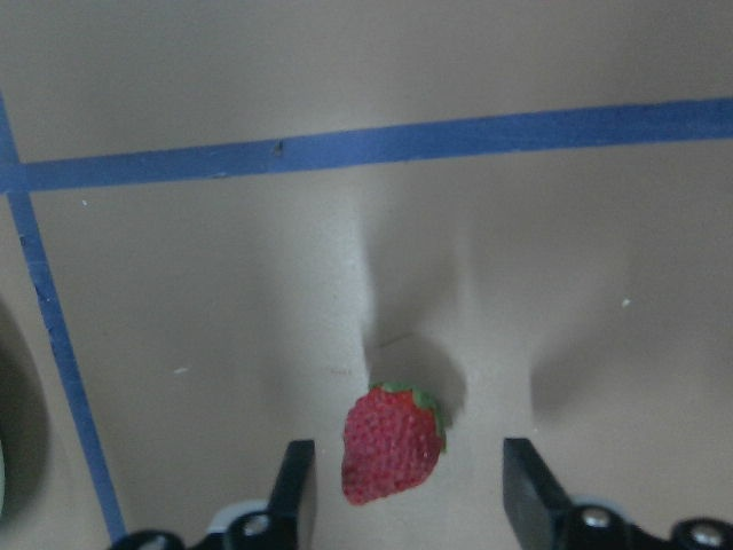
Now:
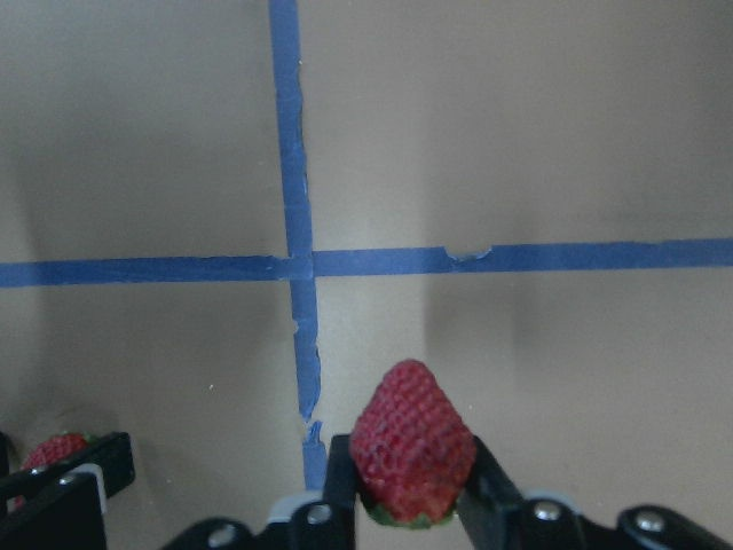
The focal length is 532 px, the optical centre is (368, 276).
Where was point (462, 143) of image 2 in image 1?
out of view
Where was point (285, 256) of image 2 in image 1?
out of view
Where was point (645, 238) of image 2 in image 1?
out of view
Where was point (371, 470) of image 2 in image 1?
moved
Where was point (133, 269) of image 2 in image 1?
[526, 131]
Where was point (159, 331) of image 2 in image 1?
[555, 223]
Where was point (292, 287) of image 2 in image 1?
out of view
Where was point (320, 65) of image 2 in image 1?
out of view
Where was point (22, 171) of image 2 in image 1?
out of view
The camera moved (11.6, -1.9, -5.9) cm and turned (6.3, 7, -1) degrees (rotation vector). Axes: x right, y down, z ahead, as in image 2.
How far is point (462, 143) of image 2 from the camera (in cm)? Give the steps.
Match in image 1: out of view, so can't triangulate
Depth ≈ 18.4 cm
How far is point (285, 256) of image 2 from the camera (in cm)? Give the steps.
Match in image 1: out of view, so can't triangulate
Depth ≈ 19.9 cm
